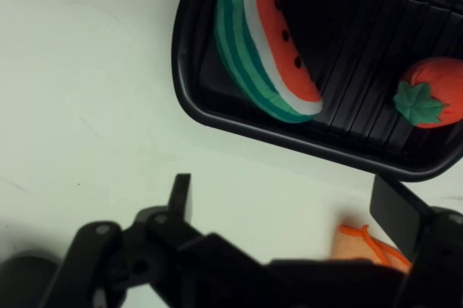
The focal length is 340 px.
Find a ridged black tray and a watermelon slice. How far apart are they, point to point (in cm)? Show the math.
Ridged black tray: pixel (374, 24), depth ≈ 27.0 cm
Watermelon slice: pixel (262, 62), depth ≈ 23.5 cm
Offset in the image plane ≈ 10.2 cm
Depth offset = 27.0 - 23.5 = 3.5 cm
Total distance = √(offset in the image plane² + depth offset²) = √(10.2² + 3.5²) = 10.8 cm
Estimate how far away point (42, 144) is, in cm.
32.9
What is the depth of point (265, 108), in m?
0.262
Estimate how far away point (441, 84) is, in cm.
23.6
